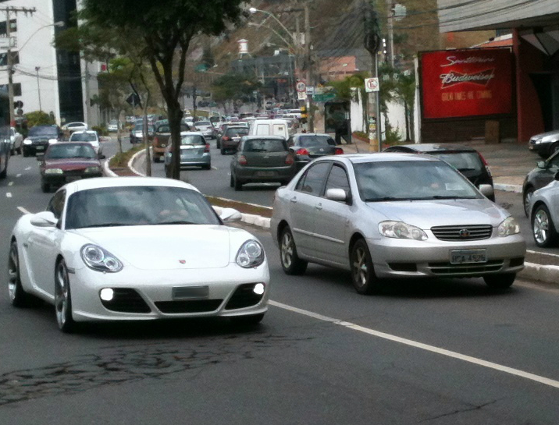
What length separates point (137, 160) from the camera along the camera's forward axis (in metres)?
55.8

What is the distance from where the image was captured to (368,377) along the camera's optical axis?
9780 mm

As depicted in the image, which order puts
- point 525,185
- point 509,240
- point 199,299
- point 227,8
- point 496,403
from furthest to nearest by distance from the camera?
1. point 227,8
2. point 525,185
3. point 509,240
4. point 199,299
5. point 496,403

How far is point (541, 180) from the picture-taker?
24.1m

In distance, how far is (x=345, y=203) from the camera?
601 inches

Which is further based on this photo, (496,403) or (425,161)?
(425,161)

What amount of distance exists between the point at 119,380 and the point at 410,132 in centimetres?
5363

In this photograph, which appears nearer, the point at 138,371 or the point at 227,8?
the point at 138,371

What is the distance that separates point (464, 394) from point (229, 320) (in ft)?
13.2

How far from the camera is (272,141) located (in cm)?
4024

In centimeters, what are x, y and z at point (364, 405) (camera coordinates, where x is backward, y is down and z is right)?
(-881, 125, 56)

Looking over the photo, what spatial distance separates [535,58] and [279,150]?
68.7ft

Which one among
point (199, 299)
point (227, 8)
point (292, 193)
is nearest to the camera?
point (199, 299)

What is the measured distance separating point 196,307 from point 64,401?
2.67 meters

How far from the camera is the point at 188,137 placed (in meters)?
56.7

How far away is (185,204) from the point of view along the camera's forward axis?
1326 cm

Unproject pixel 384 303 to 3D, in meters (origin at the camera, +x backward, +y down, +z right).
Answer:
(-14.00, 0.95, 1.09)

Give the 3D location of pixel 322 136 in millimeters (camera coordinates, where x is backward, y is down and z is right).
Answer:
(-46687, -2637, 1483)

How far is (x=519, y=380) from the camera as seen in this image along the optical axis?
9503 millimetres

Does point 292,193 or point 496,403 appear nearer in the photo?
point 496,403

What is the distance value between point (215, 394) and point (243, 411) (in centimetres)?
60

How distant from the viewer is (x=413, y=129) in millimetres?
63495

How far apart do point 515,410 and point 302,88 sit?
228 ft
